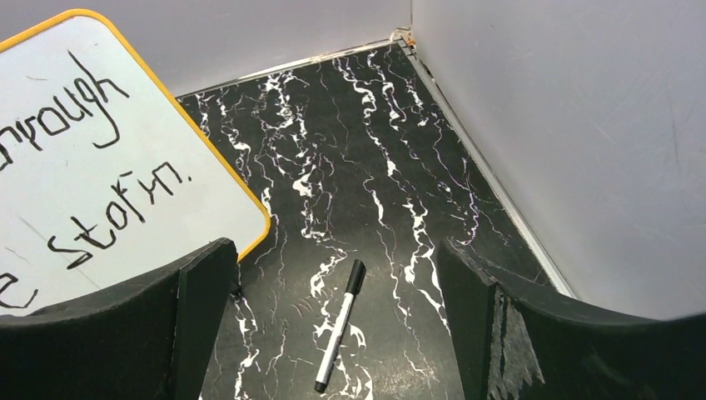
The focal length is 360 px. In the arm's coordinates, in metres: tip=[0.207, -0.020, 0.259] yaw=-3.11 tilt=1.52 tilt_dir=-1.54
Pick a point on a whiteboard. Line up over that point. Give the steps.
Whiteboard: pixel (123, 192)
Going straight down, the gripper lands at: (377, 376)
Offset right in the picture: about -0.226 m
Offset up in the picture: about 0.144 m
Picture right, in the arm's axes = (cos(yaw), sin(yaw)) = (cos(-3.11), sin(-3.11)) = (-1.000, -0.032)
Picture up, in the arm's axes = (-sin(yaw), cos(yaw)) = (0.032, -1.000)
Move = offset right * picture right + offset up * picture up = -0.226 * (-1.000, -0.032) + 0.144 * (0.032, -1.000) = (0.231, -0.137) m
Goal = tip + move = (0.207, -0.020) + (0.231, -0.137) = (0.438, -0.157) m
Length of the move = sqrt(0.231^2 + (-0.137)^2) = 0.269 m
Lined up to begin with (within 0.02 m)? 0.269 >= 0.02, so no
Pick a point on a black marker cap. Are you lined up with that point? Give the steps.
Black marker cap: pixel (359, 267)
Going straight down, the gripper lands at: (377, 376)
Offset right in the picture: about -0.013 m
Offset up in the picture: about 0.115 m
Picture right, in the arm's axes = (cos(yaw), sin(yaw)) = (cos(-3.11), sin(-3.11)) = (-1.000, -0.032)
Picture up, in the arm's axes = (-sin(yaw), cos(yaw)) = (0.032, -1.000)
Move = offset right * picture right + offset up * picture up = -0.013 * (-1.000, -0.032) + 0.115 * (0.032, -1.000) = (0.017, -0.115) m
Goal = tip + move = (0.207, -0.020) + (0.017, -0.115) = (0.224, -0.135) m
Length of the move = sqrt(0.017^2 + (-0.115)^2) = 0.116 m
Lined up (within 0.02 m)? 0.116 >= 0.02, so no
